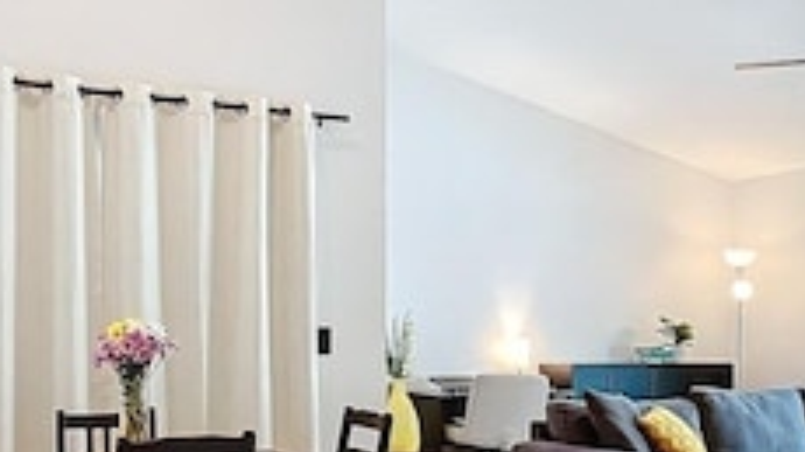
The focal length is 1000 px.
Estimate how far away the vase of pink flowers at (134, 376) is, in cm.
308.4
